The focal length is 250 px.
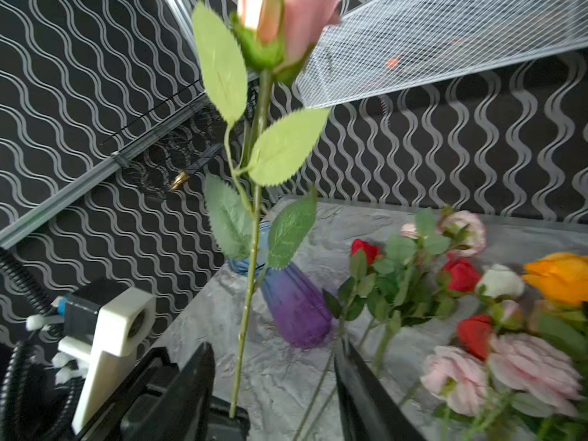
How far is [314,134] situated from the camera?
0.12m

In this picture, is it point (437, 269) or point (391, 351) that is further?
point (437, 269)

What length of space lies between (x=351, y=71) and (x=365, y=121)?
215 millimetres

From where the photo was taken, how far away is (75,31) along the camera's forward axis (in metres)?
0.48

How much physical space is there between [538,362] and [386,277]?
22.3 centimetres

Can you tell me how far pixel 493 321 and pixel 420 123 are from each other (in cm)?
34.7

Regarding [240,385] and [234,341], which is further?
[234,341]

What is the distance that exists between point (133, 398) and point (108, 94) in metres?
0.63

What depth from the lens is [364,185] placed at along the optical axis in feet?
2.26

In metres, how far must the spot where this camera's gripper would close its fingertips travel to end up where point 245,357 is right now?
0.47

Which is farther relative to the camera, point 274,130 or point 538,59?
point 538,59

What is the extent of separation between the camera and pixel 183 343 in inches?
23.27

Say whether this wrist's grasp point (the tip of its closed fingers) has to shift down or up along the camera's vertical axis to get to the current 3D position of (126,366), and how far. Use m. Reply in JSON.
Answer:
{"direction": "down", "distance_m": 0.057}

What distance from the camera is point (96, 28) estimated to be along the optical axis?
504mm

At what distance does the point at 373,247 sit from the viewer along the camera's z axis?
514 mm

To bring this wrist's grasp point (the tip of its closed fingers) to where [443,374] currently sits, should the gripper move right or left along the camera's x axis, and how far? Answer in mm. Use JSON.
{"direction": "right", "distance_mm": 195}

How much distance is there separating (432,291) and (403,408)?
6.61 inches

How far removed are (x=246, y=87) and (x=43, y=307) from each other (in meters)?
0.19

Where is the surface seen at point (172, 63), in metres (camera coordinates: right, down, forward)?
(-0.332, -0.400, 0.631)

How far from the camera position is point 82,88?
0.50 m

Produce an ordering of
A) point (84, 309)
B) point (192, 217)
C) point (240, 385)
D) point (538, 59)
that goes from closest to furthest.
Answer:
1. point (84, 309)
2. point (538, 59)
3. point (240, 385)
4. point (192, 217)

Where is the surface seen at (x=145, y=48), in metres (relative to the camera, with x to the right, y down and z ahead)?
(-0.375, -0.408, 0.580)

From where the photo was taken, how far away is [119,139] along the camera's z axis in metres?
0.56

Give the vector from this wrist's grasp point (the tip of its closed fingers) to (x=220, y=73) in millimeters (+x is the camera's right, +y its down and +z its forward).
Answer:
(-25, -112, 16)

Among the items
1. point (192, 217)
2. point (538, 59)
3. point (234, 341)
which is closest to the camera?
point (538, 59)

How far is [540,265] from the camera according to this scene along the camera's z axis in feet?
1.08

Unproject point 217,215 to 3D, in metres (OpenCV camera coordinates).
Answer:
(-0.046, -0.003, 0.144)
